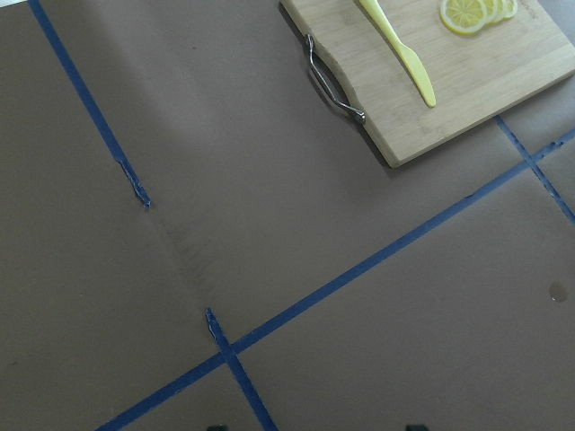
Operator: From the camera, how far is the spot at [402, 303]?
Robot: Approximately 40.1 centimeters.
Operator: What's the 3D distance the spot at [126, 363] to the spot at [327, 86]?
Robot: Close to 33.4 centimeters.
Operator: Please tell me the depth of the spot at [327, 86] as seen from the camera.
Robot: I'd estimate 45.5 centimeters.
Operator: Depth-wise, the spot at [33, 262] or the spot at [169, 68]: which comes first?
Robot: The spot at [33, 262], by the look of it.
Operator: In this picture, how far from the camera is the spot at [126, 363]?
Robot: Maybe 33.6 centimeters.
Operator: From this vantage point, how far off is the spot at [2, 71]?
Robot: Somewhere near 38.9 centimeters.
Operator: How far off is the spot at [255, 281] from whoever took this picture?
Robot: Approximately 37.8 centimeters.
